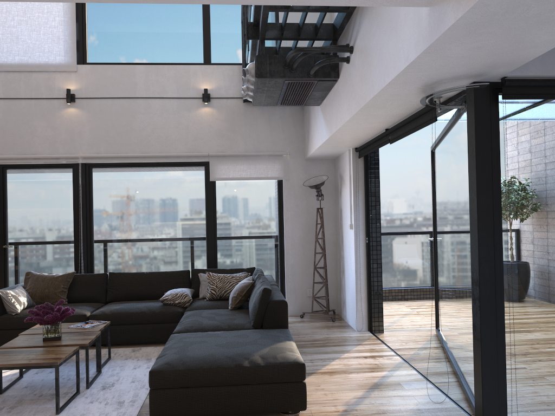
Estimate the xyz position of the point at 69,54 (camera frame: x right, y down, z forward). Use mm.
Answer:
(-2646, -2044, 6101)

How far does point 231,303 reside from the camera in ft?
15.9

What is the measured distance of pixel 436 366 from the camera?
163 inches

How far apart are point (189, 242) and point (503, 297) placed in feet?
14.0

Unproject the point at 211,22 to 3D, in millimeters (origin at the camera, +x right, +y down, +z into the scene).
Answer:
(-867, -2542, 6329)

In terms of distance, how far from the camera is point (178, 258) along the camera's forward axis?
6276 millimetres

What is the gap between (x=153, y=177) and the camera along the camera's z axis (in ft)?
20.5

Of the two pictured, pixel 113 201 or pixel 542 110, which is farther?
pixel 113 201

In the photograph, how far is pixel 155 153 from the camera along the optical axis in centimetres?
618

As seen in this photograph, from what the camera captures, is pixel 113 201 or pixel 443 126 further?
pixel 443 126

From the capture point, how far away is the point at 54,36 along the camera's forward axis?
609 cm

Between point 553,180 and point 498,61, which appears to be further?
point 553,180

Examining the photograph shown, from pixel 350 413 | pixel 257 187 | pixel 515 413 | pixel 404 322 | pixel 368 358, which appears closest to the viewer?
pixel 515 413

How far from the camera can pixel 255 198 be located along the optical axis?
637 centimetres

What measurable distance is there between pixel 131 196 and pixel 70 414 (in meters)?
3.47

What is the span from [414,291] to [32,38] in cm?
640

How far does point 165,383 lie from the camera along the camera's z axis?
3.01m

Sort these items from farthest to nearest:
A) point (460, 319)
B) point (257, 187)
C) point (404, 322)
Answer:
point (257, 187) → point (404, 322) → point (460, 319)

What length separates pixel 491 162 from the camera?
9.25 ft

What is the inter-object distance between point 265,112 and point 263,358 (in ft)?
12.8

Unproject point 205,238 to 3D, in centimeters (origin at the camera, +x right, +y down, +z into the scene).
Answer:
(-94, 30, 631)

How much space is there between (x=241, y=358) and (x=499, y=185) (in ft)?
6.33

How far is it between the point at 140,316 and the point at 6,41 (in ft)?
12.9
